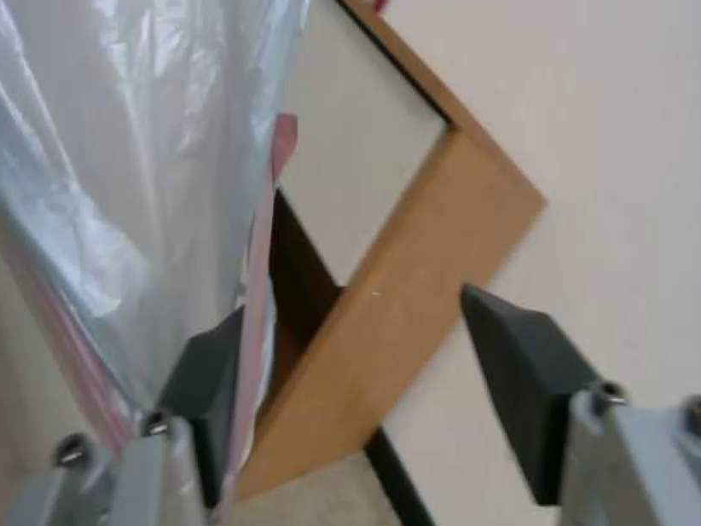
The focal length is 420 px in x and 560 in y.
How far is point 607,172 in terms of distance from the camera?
23.54 inches

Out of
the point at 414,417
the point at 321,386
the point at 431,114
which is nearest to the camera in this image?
the point at 431,114

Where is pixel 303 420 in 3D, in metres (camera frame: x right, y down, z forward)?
(-0.062, 0.153, 0.532)

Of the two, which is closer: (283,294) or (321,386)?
(321,386)

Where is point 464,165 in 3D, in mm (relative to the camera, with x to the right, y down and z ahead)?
(109, -71, 411)

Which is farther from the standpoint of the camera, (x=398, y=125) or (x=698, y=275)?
(x=698, y=275)

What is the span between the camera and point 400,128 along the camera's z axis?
0.40 meters

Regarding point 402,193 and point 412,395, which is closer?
point 402,193

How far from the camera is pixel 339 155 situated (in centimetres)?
43.8

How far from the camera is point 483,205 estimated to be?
1.617 feet

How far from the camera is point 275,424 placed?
1.620 ft

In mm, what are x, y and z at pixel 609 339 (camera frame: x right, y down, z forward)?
(357, 80, 587)

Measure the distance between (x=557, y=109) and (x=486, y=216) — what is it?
0.752ft

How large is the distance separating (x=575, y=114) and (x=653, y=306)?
0.23 meters

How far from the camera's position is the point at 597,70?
0.61m

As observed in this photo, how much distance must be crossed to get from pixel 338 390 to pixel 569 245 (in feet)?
1.22

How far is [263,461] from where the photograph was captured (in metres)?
0.52

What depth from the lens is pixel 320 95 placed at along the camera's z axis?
0.46 meters

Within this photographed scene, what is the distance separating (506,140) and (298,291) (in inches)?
15.99

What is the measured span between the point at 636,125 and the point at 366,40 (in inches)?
15.95

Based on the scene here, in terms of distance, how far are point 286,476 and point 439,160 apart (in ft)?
1.36

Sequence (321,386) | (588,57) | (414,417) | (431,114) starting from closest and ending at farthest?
(431,114)
(321,386)
(588,57)
(414,417)

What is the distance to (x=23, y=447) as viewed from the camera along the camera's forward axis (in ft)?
1.33
